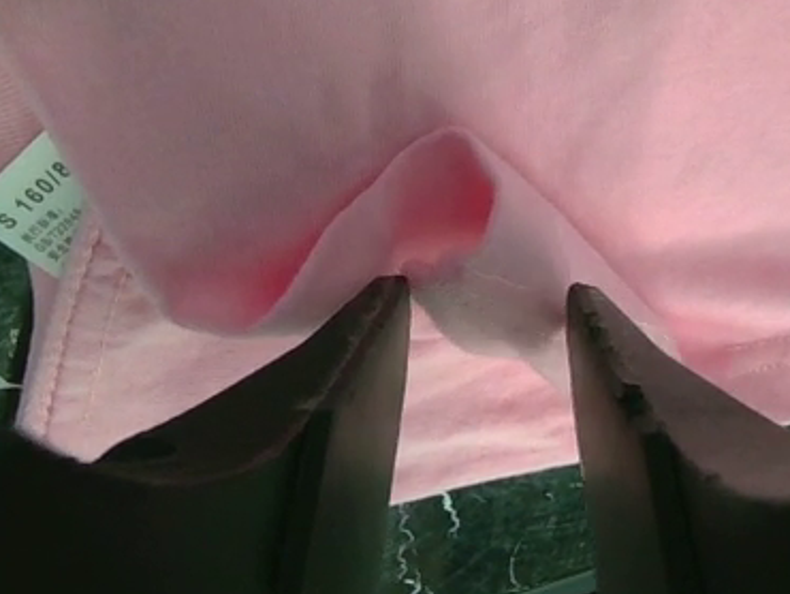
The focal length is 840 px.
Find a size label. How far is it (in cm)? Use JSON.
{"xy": [30, 206], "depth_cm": 13.5}
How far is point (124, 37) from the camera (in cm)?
11.7
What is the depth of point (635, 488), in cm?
7.3
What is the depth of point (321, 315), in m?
0.143
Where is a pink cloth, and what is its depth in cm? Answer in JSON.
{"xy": [737, 3], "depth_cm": 16.1}
